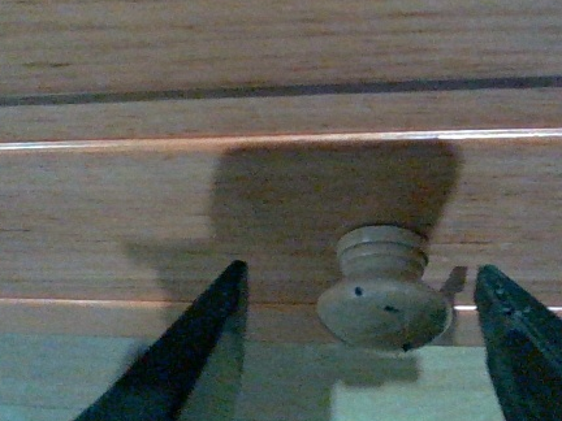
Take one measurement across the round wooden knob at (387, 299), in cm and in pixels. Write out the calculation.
True size: about 2.3 cm
Endpoints: (371, 349), (412, 230)
Size in the image = sqrt((412 - 371)^2 + (349 - 230)^2) = 126 px
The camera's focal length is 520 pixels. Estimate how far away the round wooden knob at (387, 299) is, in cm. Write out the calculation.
Depth = focal length * true size / size in the image = 520 * 2.3 / 126 = 9.5 cm
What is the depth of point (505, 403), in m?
0.088
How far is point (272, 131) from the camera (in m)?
0.083
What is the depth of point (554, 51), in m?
0.067
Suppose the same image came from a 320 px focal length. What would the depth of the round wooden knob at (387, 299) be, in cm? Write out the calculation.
Depth = focal length * true size / size in the image = 320 * 2.3 / 126 = 5.8 cm
